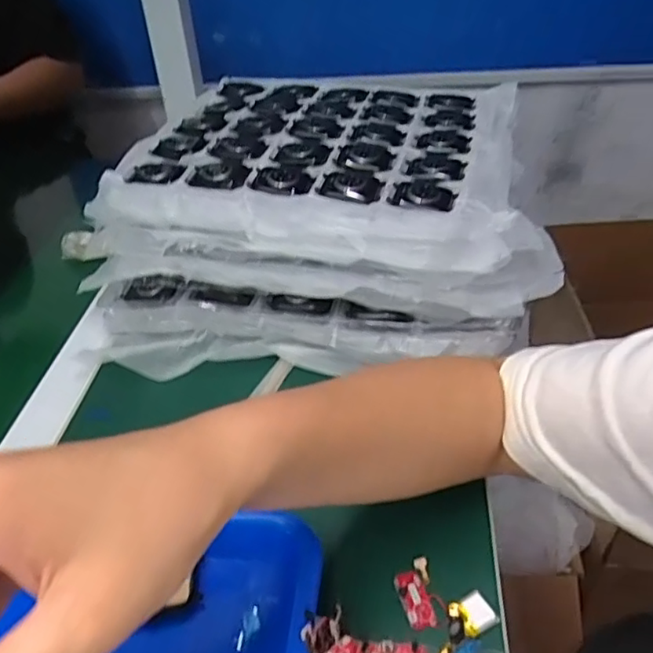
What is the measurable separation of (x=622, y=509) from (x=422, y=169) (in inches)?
10.77

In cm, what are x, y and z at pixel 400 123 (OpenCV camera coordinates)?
(6.2, -17.1, 51.4)

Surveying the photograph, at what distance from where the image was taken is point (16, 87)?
3.299 ft

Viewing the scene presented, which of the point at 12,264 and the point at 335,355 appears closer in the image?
the point at 335,355

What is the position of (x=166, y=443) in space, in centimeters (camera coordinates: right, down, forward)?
(-5.2, 3.8, 19.9)

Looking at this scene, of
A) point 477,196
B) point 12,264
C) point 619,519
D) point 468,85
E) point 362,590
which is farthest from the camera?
point 12,264

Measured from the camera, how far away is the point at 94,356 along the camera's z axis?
45.1 centimetres

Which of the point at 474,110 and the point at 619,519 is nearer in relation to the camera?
the point at 619,519

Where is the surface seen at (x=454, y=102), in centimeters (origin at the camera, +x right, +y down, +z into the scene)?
(11.1, -19.6, 53.3)

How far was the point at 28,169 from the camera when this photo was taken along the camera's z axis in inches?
45.19

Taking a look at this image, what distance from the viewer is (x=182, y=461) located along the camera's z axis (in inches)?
7.64

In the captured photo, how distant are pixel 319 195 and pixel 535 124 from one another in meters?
0.732

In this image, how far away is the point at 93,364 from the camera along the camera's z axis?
1.486 ft

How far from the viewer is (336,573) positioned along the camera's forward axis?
0.345 m

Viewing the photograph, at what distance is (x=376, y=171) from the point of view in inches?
18.08

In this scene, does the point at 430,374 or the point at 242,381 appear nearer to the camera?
the point at 430,374

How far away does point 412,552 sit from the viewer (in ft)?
1.131

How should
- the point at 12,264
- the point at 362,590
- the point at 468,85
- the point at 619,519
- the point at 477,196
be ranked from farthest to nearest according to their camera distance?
the point at 12,264 → the point at 468,85 → the point at 477,196 → the point at 362,590 → the point at 619,519

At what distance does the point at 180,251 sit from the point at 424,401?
24.4cm

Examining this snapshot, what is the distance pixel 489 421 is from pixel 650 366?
0.084 m

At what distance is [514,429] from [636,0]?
0.752 m

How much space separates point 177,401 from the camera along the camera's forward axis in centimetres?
46.7

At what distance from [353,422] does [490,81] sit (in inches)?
33.43
